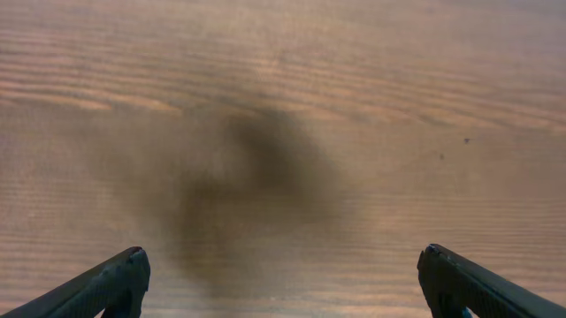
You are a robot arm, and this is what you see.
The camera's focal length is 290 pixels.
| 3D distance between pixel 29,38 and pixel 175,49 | 130 mm |
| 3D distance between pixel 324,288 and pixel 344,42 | 256 mm |
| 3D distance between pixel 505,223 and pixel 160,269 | 309 mm |
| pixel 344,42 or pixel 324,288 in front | pixel 324,288 |
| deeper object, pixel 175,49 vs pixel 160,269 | pixel 175,49 |
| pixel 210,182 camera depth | 241 mm |
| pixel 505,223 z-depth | 271 mm |
